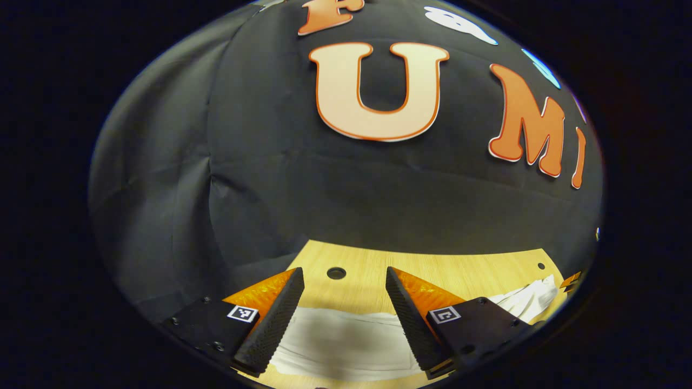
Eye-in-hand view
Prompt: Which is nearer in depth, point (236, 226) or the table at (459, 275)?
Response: the table at (459, 275)

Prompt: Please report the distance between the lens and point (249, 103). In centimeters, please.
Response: ~36.5 centimeters

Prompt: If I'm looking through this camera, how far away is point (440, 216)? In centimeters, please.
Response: ~43.1 centimeters

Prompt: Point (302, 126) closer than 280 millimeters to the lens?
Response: no

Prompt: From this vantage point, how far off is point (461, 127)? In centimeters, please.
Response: ~30.1 centimeters

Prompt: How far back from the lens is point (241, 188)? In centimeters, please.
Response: ~46.0 centimeters

